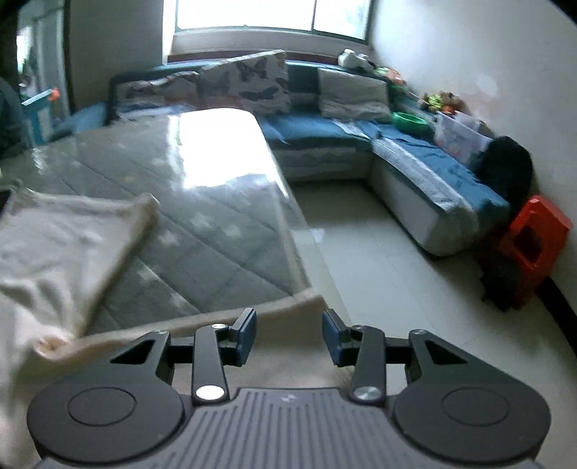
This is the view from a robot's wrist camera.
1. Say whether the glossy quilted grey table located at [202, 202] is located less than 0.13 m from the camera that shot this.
No
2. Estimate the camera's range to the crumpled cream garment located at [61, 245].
Estimated at 0.21 m.
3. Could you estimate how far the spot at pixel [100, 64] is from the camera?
1.25 m, roughly.
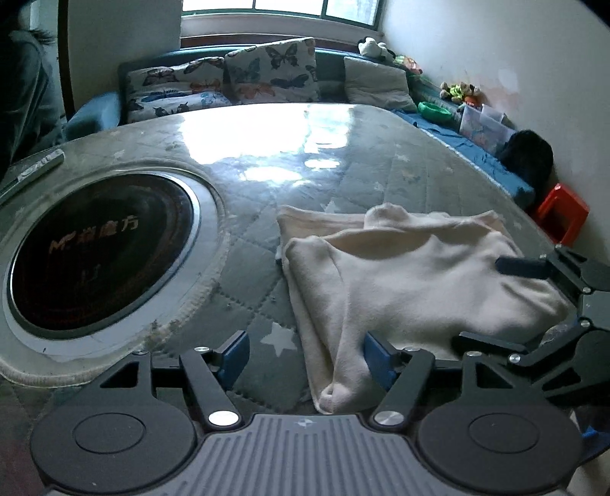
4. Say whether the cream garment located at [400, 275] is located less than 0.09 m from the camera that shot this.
No
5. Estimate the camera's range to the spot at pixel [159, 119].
Estimated at 0.44 m.
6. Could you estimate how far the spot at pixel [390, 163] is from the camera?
0.39 m, roughly.
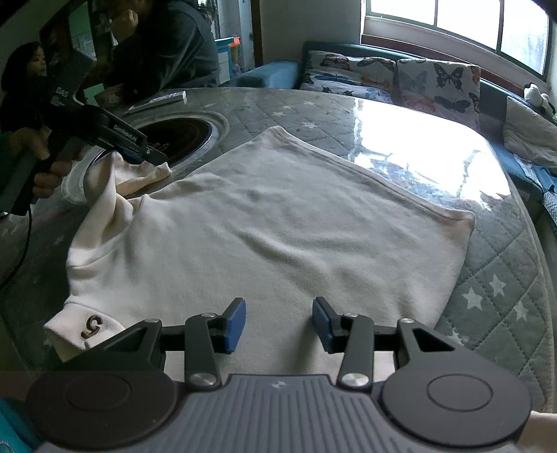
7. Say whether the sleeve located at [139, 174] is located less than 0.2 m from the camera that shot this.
No
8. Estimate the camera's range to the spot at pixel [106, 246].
Estimated at 0.21 m.
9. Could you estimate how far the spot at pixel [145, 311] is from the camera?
0.17 m, roughly.
